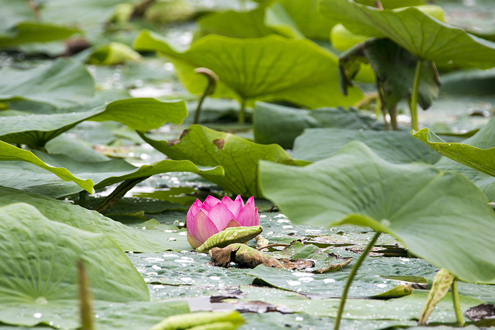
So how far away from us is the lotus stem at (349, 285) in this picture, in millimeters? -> Approximately 1263 mm.
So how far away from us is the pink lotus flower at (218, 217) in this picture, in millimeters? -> Approximately 1705 mm.
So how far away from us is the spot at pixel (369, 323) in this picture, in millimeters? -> Approximately 1375 mm.
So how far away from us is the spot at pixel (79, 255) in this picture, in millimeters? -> Approximately 1401 mm.
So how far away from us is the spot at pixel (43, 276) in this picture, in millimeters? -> Approximately 1373 mm.
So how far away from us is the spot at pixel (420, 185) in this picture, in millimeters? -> Approximately 1332 mm.
